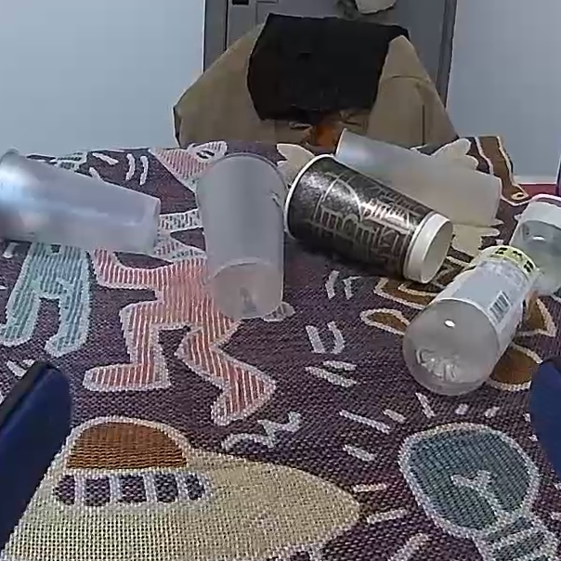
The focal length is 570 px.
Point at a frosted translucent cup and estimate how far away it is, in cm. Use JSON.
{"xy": [239, 197], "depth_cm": 48.8}
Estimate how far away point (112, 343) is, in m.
0.39
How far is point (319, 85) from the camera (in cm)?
118.1
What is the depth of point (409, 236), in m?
0.47
